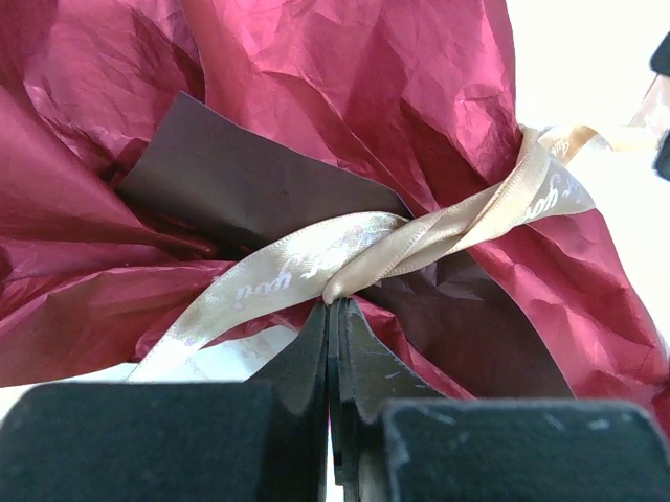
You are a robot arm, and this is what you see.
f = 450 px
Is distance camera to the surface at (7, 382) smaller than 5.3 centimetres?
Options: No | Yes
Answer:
No
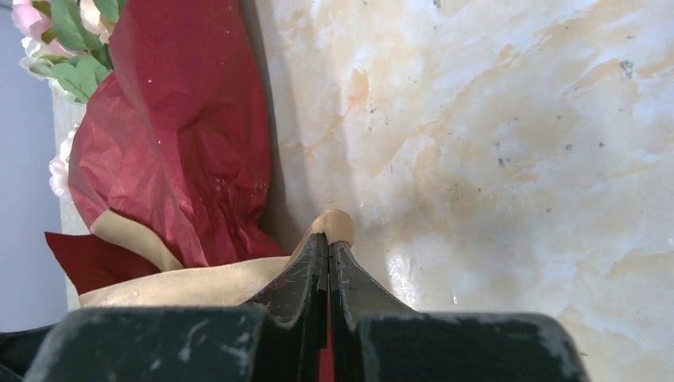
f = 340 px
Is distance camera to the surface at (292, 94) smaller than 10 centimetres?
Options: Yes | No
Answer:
No
